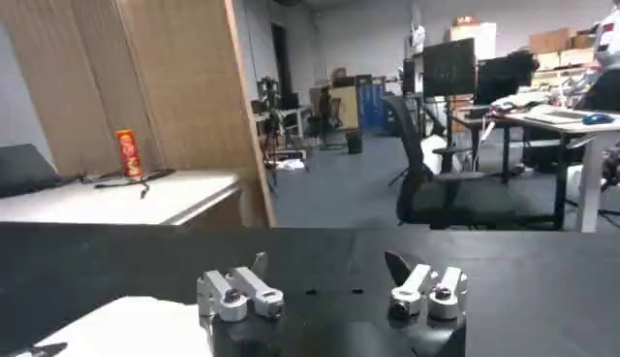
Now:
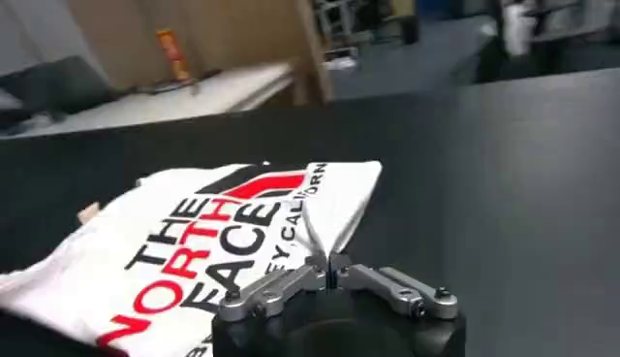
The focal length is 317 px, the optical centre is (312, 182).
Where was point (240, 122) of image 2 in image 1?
[178, 236]
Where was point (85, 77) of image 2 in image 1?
[33, 164]
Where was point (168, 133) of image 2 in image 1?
[107, 239]
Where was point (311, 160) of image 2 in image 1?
hidden
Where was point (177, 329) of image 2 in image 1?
out of view
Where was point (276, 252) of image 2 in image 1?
out of view
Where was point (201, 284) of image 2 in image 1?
out of view
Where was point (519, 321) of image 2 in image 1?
out of view
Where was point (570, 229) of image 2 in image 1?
out of view
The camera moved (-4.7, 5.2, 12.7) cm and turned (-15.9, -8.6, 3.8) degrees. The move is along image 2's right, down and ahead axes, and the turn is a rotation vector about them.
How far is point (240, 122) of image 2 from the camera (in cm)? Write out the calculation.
In image 1: (178, 236)
Lens distortion: small
Without the rotation = (178, 236) rotated by (15.9, 8.6, -3.8) degrees = (233, 154)
Parallax in y = 154 - 122 = 32 px
Pixels from centre = 154 - 182 = -28 px
Depth = (focal length * move down - pixels from centre * move ahead) / parallax = (317 * 5.2 - (-28) * 12.7) / 32 = (1648.4 - (-355.6)) / 32 = 2004 / 32 = 62.6 cm
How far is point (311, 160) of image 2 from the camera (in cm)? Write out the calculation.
In image 1: hidden, so can't triangulate
Depth: about 39.5 cm
